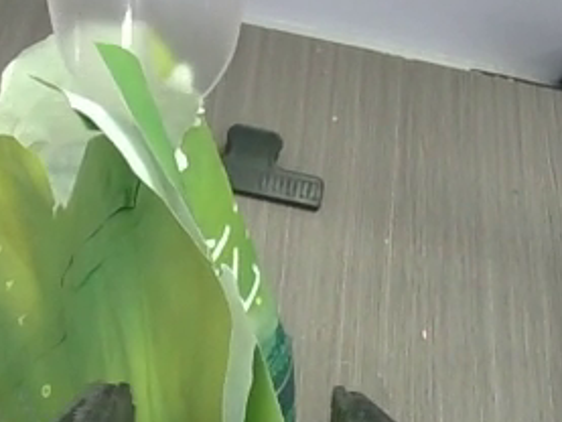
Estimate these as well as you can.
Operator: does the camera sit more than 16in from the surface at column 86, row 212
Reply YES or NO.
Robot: NO
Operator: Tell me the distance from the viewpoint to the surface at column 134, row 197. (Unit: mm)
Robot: 187mm
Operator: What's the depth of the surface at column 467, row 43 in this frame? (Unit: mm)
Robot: 680mm
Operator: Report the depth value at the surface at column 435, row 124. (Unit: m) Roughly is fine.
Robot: 0.59m
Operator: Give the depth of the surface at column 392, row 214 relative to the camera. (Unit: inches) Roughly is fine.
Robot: 21in
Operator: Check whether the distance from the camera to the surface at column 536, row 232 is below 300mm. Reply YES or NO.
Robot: NO
